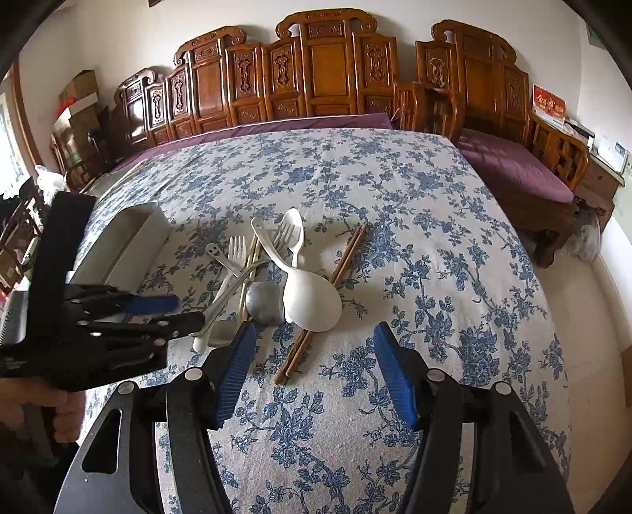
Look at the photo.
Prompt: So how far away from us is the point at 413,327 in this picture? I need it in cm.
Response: 21.0 cm

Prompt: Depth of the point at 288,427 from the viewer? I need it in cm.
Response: 16.3 cm

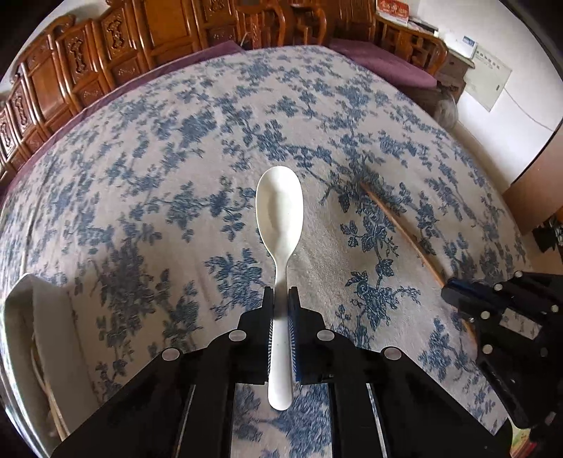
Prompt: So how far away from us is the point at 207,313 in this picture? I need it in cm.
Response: 14.0 cm

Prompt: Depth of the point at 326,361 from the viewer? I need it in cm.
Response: 6.9 cm

